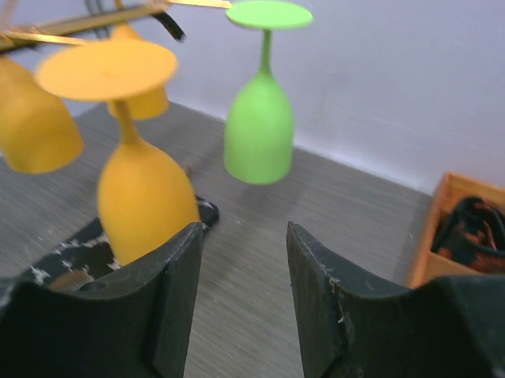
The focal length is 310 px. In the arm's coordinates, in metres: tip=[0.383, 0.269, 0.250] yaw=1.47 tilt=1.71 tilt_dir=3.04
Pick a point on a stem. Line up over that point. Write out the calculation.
Stem: at (262, 68)
Spot straight below the gripper: below the picture
Gap right in the picture ≈ 0.015 m
Gap up in the picture ≈ 0.201 m
Picture right, in the arm's axes = (cos(yaw), sin(yaw)) = (cos(1.47), sin(1.47)) = (0.101, 0.995)
Picture up, in the arm's axes = (-sin(yaw), cos(yaw)) = (-0.995, 0.101)
Move = gap right · picture right + gap up · picture up = 0.015 · (0.101, 0.995) + 0.201 · (-0.995, 0.101) = (-0.198, 0.035) m
New position = tip + move = (0.383, 0.269) + (-0.198, 0.035) = (0.185, 0.304) m
Length of the move = √((-0.198)² + 0.035²) = 0.201 m
Already lined up (within 0.02 m)? 0.201 ≥ 0.02, so no
